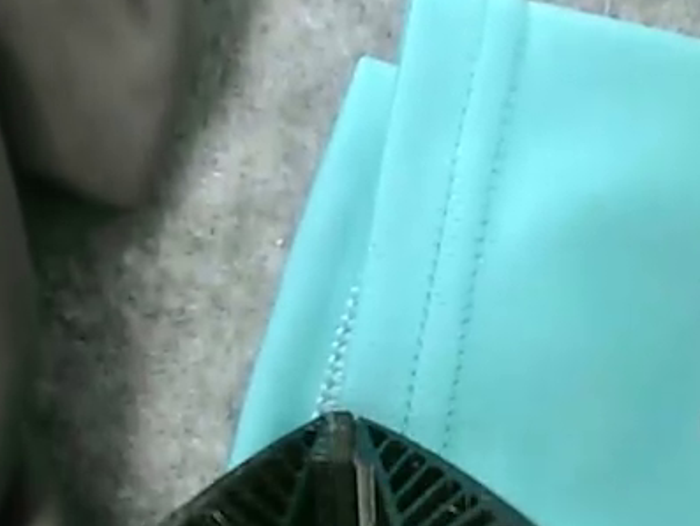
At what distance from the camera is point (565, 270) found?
0.123 meters

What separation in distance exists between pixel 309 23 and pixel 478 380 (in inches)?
2.63

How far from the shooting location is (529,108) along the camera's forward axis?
127 mm

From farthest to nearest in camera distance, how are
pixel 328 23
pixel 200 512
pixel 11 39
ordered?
pixel 328 23
pixel 11 39
pixel 200 512

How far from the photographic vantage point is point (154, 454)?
13.1cm

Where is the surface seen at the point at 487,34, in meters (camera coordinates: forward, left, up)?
(0.128, -0.022, 0.036)

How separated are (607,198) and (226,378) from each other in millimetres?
68

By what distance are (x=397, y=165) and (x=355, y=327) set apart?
0.086ft

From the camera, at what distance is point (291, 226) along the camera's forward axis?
0.445 feet

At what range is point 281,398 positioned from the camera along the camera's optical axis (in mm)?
124

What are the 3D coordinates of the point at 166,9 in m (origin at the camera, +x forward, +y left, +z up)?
(0.125, 0.027, 0.038)

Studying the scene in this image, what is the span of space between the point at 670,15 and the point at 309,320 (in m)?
0.083

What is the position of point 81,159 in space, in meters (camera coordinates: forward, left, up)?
(0.123, 0.040, 0.015)

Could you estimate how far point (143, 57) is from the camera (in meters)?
0.123

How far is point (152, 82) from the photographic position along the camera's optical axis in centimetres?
12.4

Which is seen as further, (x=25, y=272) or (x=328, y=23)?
(x=328, y=23)

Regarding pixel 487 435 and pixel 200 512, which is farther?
pixel 487 435

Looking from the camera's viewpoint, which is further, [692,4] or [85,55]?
[692,4]

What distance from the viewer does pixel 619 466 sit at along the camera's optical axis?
0.397ft

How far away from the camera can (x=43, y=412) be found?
131mm

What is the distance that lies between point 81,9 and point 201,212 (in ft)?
0.114

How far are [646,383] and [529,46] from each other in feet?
0.184

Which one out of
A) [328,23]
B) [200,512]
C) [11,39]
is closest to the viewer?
[200,512]
